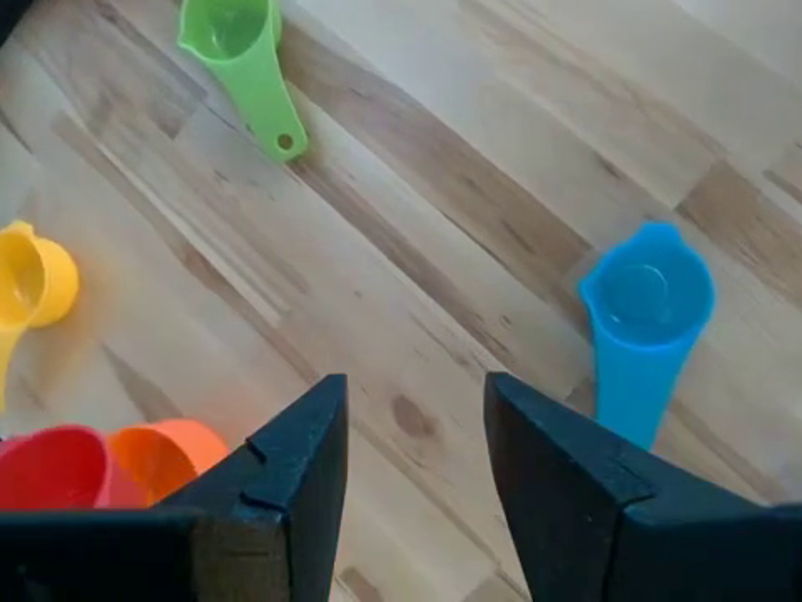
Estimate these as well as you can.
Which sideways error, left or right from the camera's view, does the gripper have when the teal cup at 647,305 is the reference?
left
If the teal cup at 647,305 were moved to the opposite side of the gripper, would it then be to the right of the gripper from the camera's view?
no
